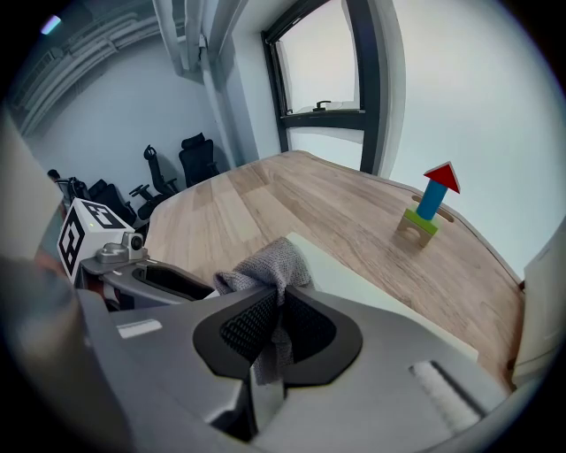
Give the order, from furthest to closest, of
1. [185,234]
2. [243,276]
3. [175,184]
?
[175,184], [185,234], [243,276]

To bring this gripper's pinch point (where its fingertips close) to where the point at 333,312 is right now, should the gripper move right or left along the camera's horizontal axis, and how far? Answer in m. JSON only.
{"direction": "right", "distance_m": 0.035}

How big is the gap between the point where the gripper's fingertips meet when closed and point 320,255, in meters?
0.051

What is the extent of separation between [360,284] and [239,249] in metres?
0.196

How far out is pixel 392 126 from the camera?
17.58 inches

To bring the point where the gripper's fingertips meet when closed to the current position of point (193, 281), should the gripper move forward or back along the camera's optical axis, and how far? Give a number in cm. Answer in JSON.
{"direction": "forward", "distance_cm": 2.7}

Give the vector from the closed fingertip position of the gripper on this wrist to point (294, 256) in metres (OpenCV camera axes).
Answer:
(0.017, -0.022, 0.011)

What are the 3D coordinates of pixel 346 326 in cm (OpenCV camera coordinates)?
(3.1, 5.1, 5.2)

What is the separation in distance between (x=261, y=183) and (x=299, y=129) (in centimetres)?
86.6

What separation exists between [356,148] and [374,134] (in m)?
0.175

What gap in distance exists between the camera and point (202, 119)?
131.5 cm

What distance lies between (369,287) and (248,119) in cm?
136.8

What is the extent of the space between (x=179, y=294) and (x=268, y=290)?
88mm

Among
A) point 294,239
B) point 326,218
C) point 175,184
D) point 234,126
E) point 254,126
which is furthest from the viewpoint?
point 175,184

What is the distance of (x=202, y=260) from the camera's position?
0.221 m

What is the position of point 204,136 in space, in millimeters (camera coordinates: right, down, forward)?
(-1061, -1138, 1454)

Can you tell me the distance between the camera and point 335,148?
30.57 inches

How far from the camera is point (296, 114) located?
2.889ft

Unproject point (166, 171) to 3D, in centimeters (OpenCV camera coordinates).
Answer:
(-166.4, -71.7, 146.5)

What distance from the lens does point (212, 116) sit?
1.338m

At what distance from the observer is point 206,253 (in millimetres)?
232

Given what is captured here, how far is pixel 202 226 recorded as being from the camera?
30.0cm

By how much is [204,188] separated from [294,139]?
0.966 meters

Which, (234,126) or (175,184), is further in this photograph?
(175,184)

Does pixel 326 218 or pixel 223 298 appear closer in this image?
pixel 223 298

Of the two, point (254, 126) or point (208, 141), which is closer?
point (254, 126)

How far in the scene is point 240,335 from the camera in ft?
0.205
